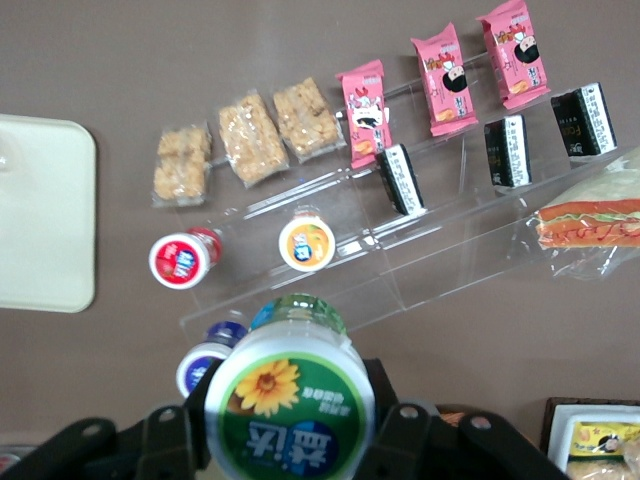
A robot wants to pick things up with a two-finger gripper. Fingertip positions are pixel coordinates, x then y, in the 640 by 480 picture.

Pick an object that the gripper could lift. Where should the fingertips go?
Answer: [[407, 86], [470, 89]]

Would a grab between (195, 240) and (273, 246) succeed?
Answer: No

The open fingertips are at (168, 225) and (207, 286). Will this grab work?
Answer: Yes

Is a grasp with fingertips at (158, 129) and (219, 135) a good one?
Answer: No

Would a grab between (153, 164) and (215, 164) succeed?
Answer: Yes

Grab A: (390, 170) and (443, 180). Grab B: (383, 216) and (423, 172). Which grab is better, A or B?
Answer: B

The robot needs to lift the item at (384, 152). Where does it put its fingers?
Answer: [[375, 189], [417, 172]]

